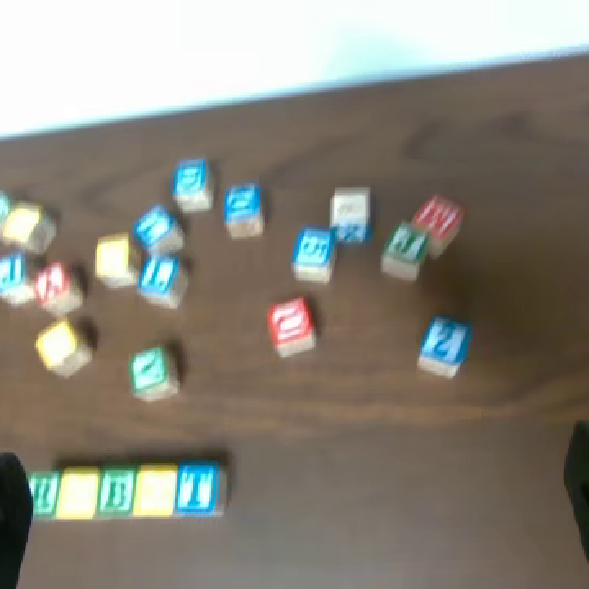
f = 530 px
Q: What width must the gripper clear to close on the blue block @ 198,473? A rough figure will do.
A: That'd be about 30 mm.
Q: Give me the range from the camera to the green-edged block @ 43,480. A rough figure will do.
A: Its depth is about 401 mm.
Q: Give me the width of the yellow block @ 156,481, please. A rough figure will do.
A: Roughly 29 mm.
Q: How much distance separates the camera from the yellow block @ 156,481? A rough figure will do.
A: About 385 mm.
